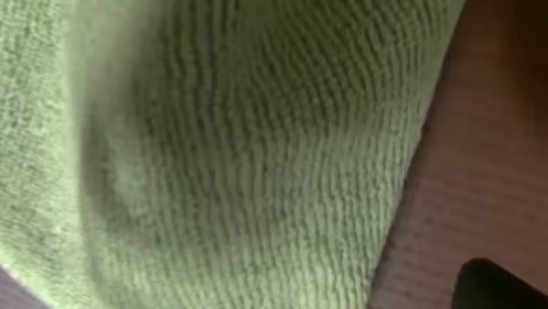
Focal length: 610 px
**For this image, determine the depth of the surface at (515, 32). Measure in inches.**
4.8 inches.

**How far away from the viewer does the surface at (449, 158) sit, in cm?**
13.2 centimetres.

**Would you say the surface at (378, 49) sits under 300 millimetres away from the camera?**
Yes.

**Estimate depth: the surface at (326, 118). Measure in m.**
0.121 metres.

